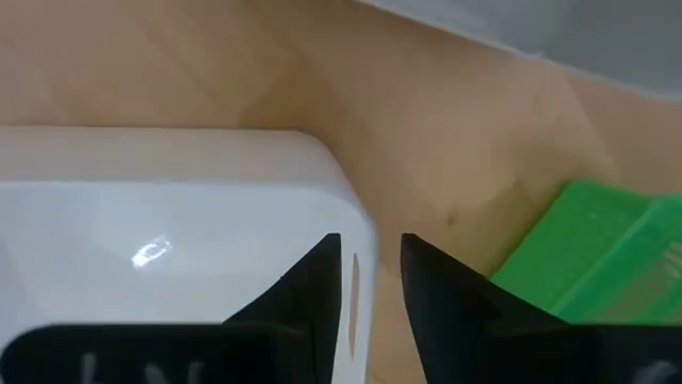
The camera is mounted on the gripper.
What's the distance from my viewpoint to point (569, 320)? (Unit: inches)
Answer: About 6.6 inches.
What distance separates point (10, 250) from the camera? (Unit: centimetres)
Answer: About 17.2 centimetres.
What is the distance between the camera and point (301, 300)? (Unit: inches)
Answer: About 2.4 inches.
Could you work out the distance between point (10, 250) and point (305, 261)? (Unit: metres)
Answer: About 0.186 metres.
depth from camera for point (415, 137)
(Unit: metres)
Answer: About 0.176 metres.
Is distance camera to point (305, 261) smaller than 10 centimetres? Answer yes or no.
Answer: Yes.
